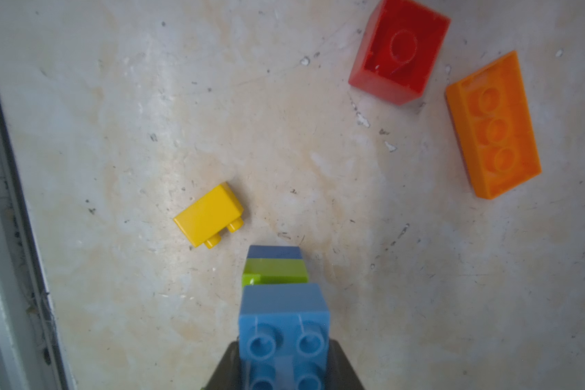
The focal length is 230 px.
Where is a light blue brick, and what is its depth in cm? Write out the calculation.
Position in the image: (284, 312)
Edges: (239, 345), (328, 345)
Span in the image = 328 − 239 = 89 px
Physical span ≈ 3.1 cm
Depth = focal length × physical span / span in the image = 230 × 3.1 / 89 = 8.0 cm
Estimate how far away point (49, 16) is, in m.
0.115
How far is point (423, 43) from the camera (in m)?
0.110
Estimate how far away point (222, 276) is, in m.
0.146
